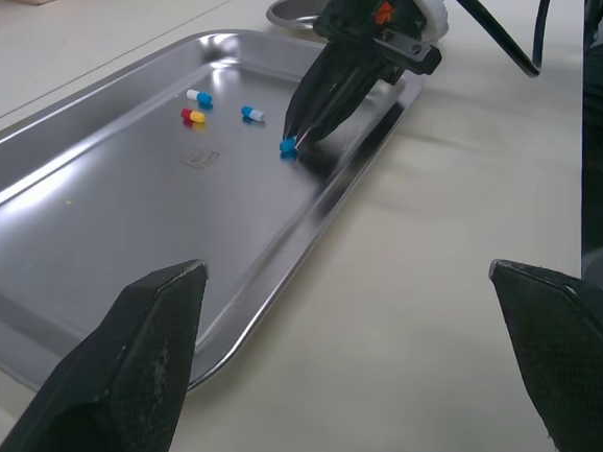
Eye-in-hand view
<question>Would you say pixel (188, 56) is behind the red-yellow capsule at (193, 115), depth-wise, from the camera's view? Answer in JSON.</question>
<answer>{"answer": true}</answer>
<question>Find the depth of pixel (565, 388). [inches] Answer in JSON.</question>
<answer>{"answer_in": 2.8}</answer>
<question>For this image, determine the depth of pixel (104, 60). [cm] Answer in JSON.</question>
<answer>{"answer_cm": 39.4}</answer>
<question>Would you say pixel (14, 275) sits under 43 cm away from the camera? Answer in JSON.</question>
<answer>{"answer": true}</answer>
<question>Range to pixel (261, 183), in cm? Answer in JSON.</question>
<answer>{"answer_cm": 25.1}</answer>
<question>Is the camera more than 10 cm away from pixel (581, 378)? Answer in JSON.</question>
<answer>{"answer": false}</answer>
